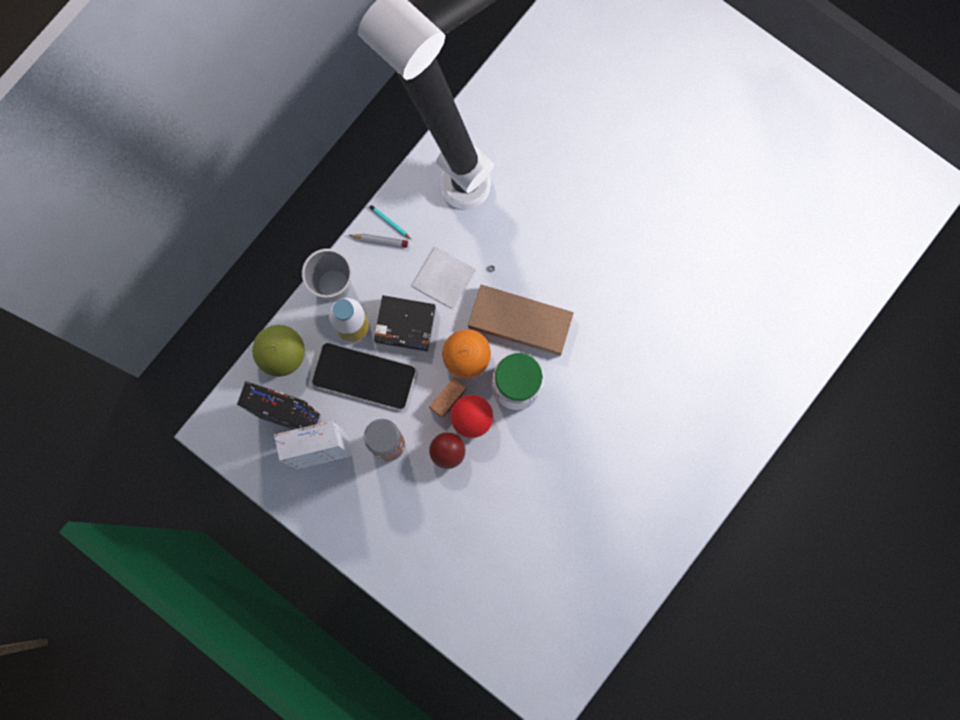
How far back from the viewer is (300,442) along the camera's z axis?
5.481 feet

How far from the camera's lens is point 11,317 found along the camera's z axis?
8.607 ft

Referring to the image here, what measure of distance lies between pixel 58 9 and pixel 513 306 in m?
1.543

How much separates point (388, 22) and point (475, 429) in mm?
759

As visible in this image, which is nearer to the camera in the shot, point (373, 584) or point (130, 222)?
point (373, 584)

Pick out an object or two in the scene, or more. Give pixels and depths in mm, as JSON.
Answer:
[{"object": "can", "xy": [384, 440], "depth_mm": 1713}, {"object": "phone", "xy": [364, 376], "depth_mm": 1855}]

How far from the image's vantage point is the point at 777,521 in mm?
2555

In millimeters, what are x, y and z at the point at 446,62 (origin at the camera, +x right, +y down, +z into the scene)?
(-77, -686, 2722)

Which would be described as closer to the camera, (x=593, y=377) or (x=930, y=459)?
(x=593, y=377)

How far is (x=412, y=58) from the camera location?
3.893 ft

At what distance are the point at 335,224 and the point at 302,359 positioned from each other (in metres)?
0.887

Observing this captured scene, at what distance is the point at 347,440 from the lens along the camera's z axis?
182.5 cm

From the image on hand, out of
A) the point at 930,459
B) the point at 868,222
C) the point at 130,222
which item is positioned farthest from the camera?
the point at 930,459

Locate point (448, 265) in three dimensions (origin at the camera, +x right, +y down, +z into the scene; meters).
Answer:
(-0.050, -0.151, 1.890)

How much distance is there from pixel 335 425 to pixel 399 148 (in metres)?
1.154

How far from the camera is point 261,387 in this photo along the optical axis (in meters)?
1.686

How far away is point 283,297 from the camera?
263.2 centimetres

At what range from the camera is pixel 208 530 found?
2.549 m
